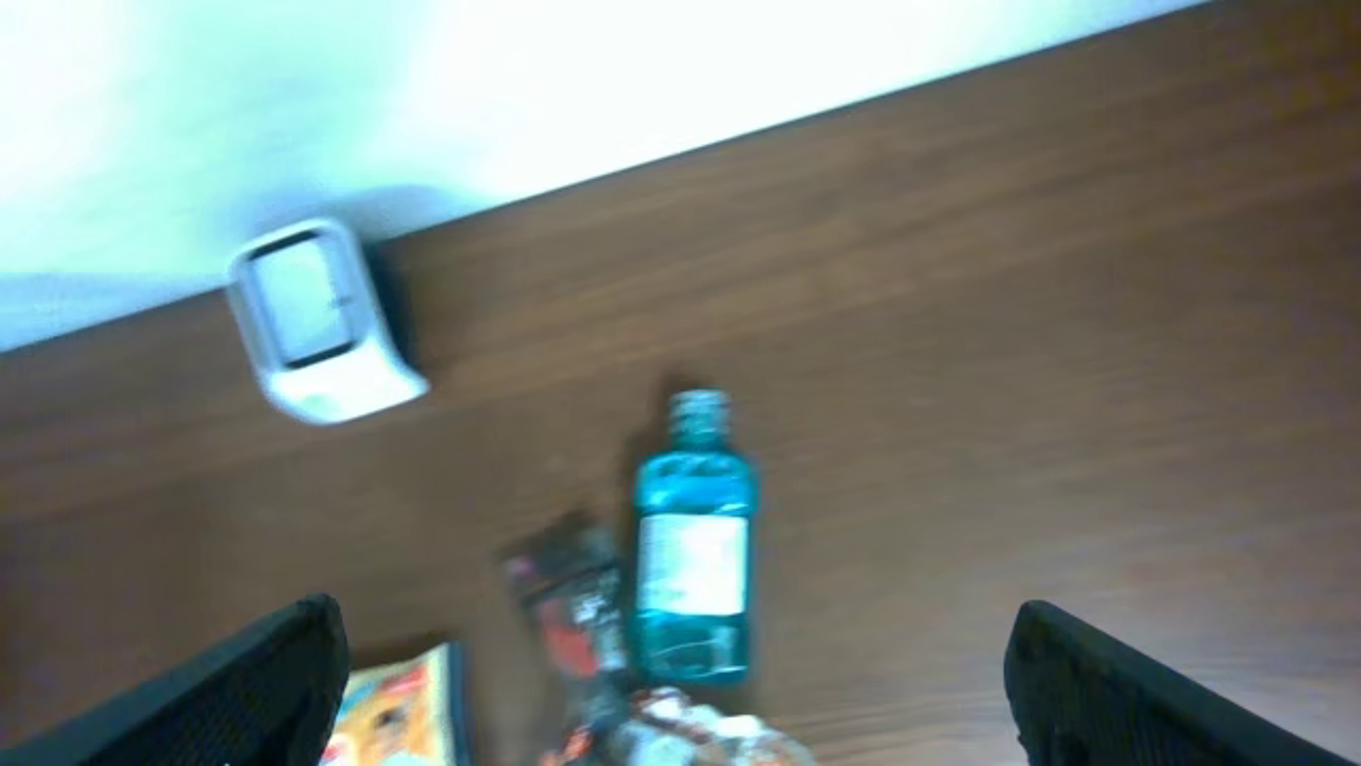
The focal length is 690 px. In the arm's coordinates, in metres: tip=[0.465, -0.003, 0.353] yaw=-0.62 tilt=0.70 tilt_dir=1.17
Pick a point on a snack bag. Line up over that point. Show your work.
Snack bag: at (398, 720)
Spot straight below the gripper: (780, 573)
Error right in the picture: about -0.237 m
Error up in the picture: about -0.091 m
Picture right, in the arm's axes = (cos(yaw), sin(yaw)) = (cos(-0.62), sin(-0.62)) = (0.814, -0.581)
Picture up, in the arm's axes = (-sin(yaw), cos(yaw)) = (0.581, 0.814)
Move = error right * picture right + error up * picture up = -0.237 * (0.814, -0.581) + (-0.091) * (0.581, 0.814) = (-0.246, 0.064) m
New position = tip + move = (0.465, -0.003) + (-0.246, 0.064) = (0.219, 0.061) m
Distance to move = sqrt((-0.246)^2 + 0.064^2) = 0.254 m
Lined up before moving (within 0.02 m)? 0.254 >= 0.02, so no
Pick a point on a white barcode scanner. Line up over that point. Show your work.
White barcode scanner: at (332, 371)
Spot straight below the gripper: (780, 573)
Error right in the picture: about -0.290 m
Error up in the picture: about 0.129 m
Picture right, in the arm's axes = (cos(yaw), sin(yaw)) = (cos(-0.62), sin(-0.62)) = (0.814, -0.581)
Picture up, in the arm's axes = (-sin(yaw), cos(yaw)) = (0.581, 0.814)
Move = error right * picture right + error up * picture up = -0.290 * (0.814, -0.581) + 0.129 * (0.581, 0.814) = (-0.161, 0.273) m
New position = tip + move = (0.465, -0.003) + (-0.161, 0.273) = (0.304, 0.270) m
Distance to move = sqrt((-0.161)^2 + 0.273^2) = 0.317 m
Lined up before moving (within 0.02 m)? 0.317 >= 0.02, so no
